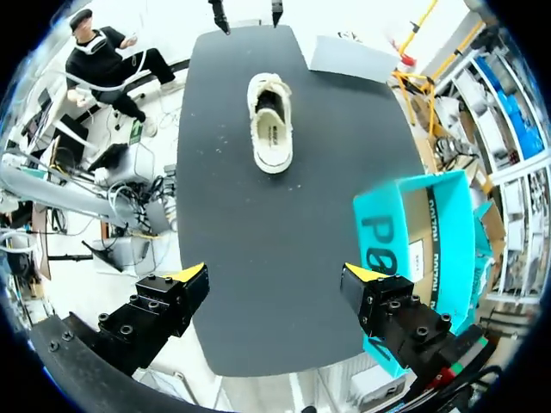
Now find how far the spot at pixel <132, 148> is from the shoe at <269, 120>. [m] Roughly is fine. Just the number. 0.98
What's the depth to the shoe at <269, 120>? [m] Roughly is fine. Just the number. 0.34
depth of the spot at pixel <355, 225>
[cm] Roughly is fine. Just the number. 37
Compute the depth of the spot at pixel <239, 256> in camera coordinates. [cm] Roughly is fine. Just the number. 35
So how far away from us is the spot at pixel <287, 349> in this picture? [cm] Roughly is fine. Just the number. 32
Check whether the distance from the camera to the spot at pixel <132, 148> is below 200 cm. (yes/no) Yes
